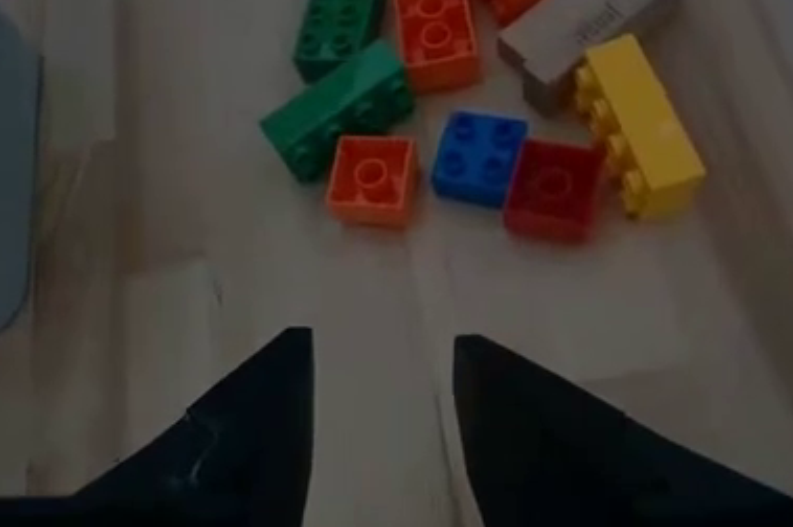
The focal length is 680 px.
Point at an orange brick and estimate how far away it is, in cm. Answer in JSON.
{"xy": [434, 17], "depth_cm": 29.9}
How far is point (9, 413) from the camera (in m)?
0.314
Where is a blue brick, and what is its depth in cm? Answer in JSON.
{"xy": [480, 139], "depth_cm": 27.4}
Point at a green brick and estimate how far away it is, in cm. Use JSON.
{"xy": [358, 101], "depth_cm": 28.5}
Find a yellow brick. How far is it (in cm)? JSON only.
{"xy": [624, 107], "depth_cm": 25.0}
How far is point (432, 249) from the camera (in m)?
0.285
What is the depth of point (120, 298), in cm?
31.9
